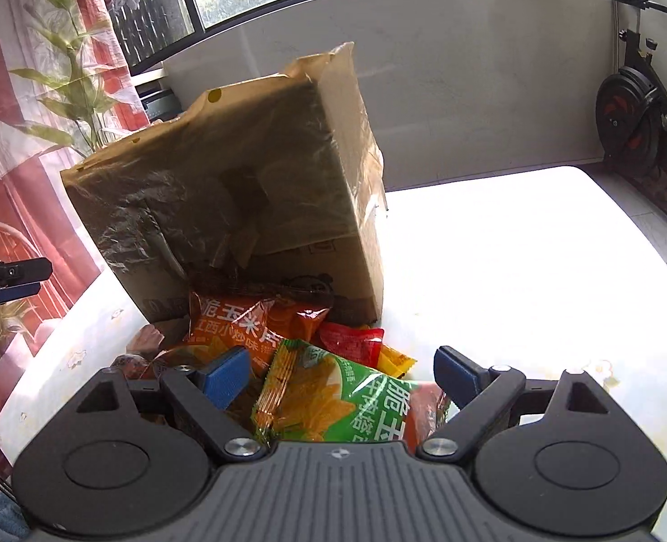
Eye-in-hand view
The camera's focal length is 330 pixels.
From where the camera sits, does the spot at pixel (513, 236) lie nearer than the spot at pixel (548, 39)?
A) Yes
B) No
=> A) Yes
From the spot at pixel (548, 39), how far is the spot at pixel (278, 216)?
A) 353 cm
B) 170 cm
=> B) 170 cm
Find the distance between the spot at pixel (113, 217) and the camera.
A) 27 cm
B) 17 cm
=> A) 27 cm
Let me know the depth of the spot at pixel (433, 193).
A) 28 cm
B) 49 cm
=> B) 49 cm
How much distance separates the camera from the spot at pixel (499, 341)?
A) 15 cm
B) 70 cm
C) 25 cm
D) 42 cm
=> C) 25 cm
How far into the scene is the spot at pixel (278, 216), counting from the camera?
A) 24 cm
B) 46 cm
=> A) 24 cm
